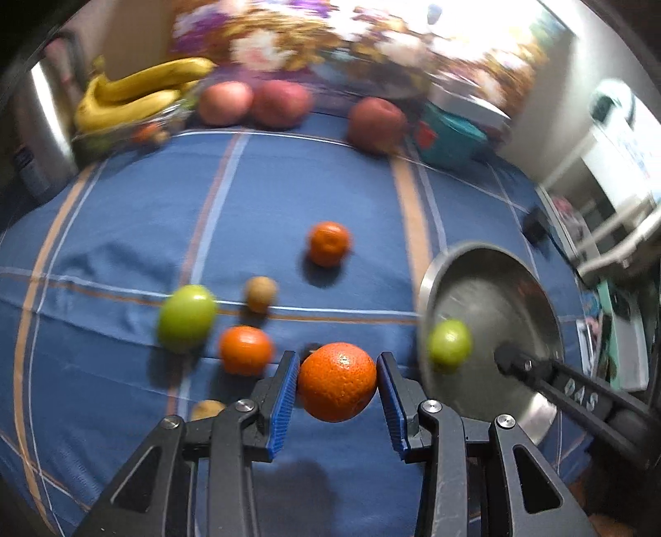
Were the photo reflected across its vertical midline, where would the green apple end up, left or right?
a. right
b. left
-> a
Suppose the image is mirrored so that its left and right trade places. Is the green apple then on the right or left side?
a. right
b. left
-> a
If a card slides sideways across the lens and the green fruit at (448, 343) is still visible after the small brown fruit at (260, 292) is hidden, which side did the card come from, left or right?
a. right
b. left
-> b
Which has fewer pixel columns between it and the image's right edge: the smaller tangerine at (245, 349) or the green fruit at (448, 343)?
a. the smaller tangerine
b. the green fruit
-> b
